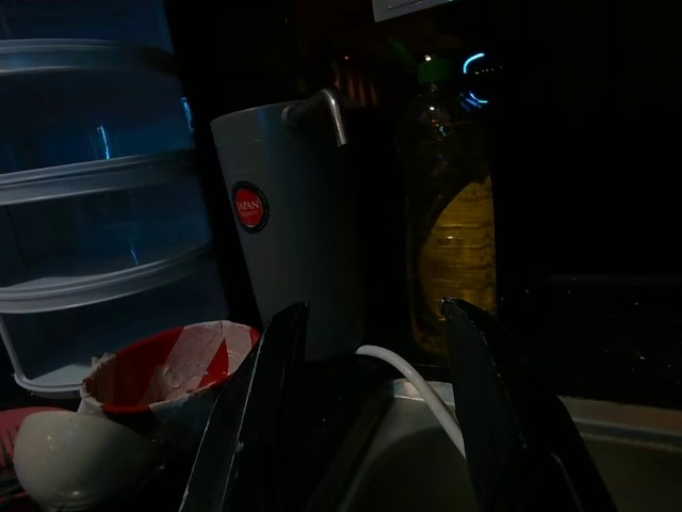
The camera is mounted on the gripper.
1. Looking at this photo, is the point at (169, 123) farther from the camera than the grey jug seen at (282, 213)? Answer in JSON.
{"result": true}
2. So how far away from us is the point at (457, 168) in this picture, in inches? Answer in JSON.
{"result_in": 14.7}
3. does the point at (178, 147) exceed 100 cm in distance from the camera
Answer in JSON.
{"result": false}
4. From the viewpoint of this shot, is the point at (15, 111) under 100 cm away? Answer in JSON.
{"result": true}
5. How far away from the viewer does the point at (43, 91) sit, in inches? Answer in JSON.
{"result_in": 15.6}
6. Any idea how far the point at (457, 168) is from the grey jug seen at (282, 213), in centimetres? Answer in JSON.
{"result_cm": 15.8}
